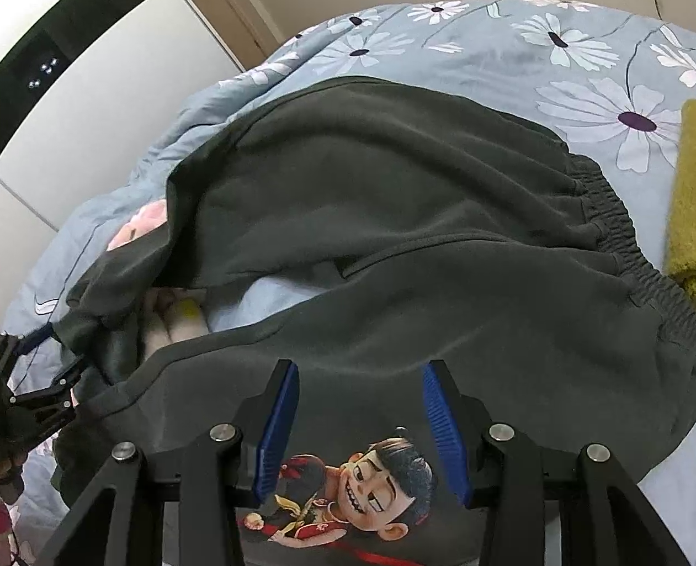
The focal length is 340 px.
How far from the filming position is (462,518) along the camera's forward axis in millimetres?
127

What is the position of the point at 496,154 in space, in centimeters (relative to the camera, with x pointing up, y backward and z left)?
(9.9, -23.0, -11.3)

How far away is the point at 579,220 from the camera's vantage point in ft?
0.682

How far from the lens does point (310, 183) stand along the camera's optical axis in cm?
27.9

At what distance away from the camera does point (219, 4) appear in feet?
6.325

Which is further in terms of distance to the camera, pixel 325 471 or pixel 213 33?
pixel 213 33

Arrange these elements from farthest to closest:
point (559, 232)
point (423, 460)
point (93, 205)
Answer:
point (93, 205), point (559, 232), point (423, 460)

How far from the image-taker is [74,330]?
281 millimetres

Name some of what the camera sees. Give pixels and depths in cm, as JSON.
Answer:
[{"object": "blue flowered duvet", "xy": [526, 46], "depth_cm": 36.4}]

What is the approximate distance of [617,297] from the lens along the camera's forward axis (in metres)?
0.168

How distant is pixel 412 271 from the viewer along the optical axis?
8.08 inches

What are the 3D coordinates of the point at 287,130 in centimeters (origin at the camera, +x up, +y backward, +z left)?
(13.8, -28.1, 5.5)

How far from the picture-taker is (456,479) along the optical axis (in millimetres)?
70

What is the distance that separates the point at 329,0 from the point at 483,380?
2.481m

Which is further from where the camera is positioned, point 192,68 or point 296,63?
point 192,68

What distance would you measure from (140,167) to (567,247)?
3.041 ft

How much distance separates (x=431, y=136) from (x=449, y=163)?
31 millimetres

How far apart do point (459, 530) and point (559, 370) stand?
0.342 ft
